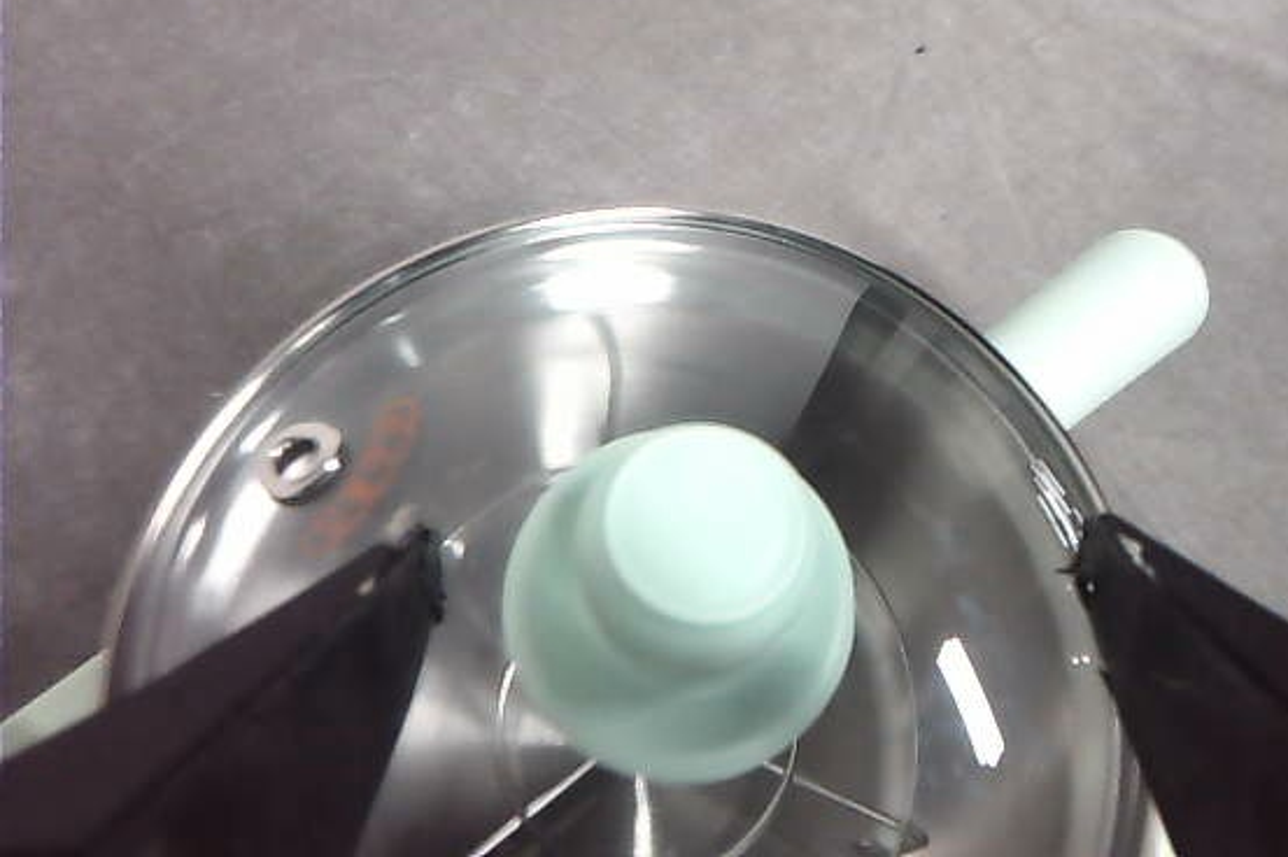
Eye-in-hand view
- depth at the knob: 12.9 centimeters
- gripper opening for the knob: 4.7 centimeters
